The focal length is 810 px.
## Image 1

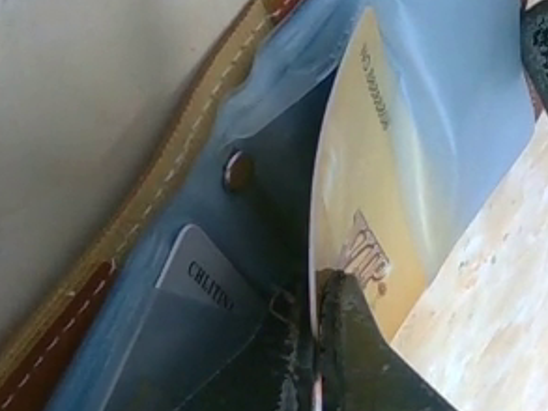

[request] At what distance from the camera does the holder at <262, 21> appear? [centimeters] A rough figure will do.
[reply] The holder at <262, 21> sits about 12 cm away.
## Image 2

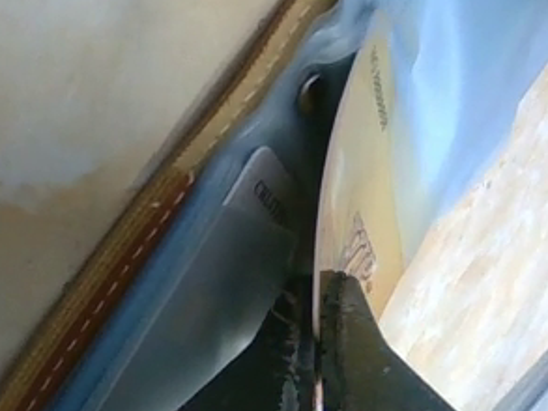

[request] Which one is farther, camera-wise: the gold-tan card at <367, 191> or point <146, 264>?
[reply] The gold-tan card at <367, 191> is further away.
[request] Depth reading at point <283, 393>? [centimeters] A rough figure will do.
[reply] Approximately 9 cm.
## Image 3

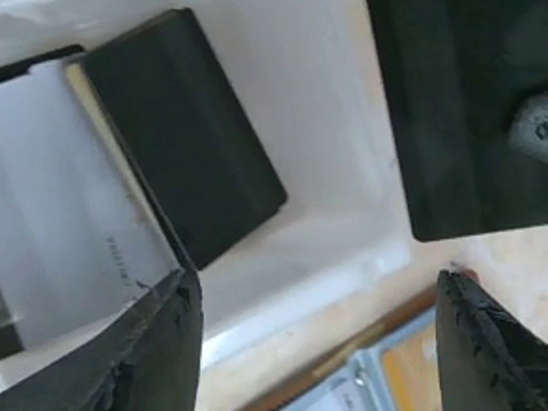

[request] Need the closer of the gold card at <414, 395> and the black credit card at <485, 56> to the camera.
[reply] The black credit card is nearer the lens.
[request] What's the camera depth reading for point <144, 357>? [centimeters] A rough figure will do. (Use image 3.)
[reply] About 10 cm.
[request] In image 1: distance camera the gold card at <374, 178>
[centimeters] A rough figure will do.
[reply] Around 15 cm.
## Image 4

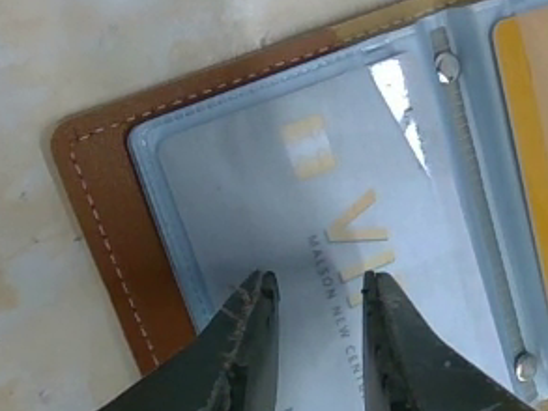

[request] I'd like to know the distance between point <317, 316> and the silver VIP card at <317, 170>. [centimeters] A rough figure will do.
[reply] Somewhere around 3 cm.
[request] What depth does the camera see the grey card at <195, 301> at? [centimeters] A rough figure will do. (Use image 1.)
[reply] Looks like 13 cm.
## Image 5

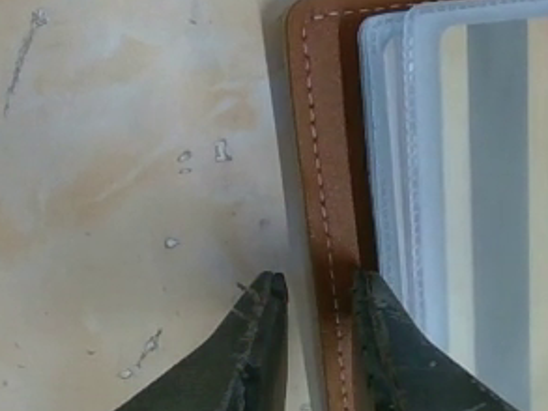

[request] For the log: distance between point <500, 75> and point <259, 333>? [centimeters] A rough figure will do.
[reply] It's about 7 cm.
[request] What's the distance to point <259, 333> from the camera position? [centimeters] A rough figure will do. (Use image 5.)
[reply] About 11 cm from the camera.
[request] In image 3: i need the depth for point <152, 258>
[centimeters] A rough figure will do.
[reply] 29 cm, roughly.
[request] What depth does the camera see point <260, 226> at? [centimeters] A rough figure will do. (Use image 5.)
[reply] It's 15 cm away.
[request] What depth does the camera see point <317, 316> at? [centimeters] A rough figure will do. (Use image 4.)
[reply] Roughly 16 cm from the viewpoint.
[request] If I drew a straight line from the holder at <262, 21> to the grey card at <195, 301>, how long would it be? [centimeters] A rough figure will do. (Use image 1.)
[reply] Around 5 cm.
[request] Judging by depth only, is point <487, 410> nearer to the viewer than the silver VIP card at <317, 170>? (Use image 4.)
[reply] Yes.
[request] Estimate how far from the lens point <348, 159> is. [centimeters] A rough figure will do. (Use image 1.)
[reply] Point <348, 159> sits about 14 cm away.
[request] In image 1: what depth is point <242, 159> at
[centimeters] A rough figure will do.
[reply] Somewhere near 13 cm.
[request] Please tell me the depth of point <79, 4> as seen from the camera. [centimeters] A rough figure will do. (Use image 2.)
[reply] I'd estimate 9 cm.
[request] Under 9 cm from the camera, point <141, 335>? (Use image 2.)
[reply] No.
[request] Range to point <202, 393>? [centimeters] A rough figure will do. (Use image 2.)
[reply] Close to 9 cm.
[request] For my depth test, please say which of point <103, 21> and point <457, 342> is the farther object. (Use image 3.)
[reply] Point <103, 21>, I'd say.
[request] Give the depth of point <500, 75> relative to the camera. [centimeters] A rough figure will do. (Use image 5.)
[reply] Somewhere near 15 cm.
